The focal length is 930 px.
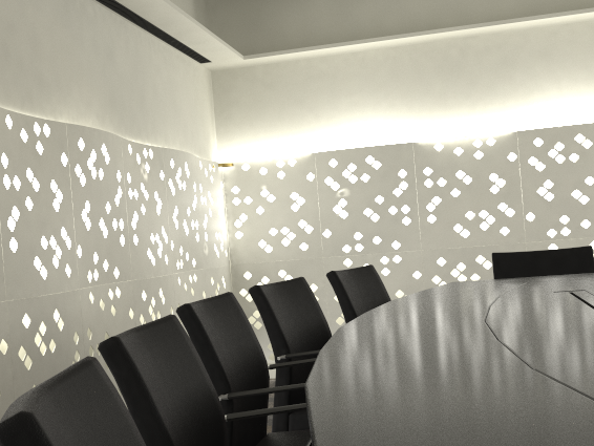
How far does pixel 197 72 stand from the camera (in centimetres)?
576

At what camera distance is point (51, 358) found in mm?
3257

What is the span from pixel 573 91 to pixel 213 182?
2.19 m

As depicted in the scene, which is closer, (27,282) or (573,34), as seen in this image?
(27,282)

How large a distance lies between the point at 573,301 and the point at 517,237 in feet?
10.0

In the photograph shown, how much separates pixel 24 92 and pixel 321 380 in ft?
7.49

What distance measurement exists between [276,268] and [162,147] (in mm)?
1400

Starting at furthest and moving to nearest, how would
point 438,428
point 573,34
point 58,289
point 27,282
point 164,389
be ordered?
point 573,34 > point 58,289 > point 27,282 > point 164,389 > point 438,428

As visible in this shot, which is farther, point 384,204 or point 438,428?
point 384,204

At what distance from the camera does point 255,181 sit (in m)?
5.89

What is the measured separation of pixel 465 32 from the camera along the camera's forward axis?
564 cm

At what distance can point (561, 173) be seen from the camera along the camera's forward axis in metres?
5.56

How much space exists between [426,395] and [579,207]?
451 cm

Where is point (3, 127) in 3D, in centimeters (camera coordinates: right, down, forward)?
(-99, -32, 308)

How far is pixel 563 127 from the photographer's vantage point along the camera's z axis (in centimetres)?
554

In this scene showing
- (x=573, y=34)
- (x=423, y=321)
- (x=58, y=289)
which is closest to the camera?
(x=423, y=321)

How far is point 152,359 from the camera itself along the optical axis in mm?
1589

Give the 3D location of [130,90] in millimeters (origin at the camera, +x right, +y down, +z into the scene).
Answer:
(-814, -648, 4519)

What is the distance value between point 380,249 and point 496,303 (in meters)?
3.07

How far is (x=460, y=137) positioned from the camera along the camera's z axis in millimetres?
5682

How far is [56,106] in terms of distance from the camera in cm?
364

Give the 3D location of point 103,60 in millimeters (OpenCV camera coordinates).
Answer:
(-880, -741, 4193)

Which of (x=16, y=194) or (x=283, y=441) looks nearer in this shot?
(x=283, y=441)
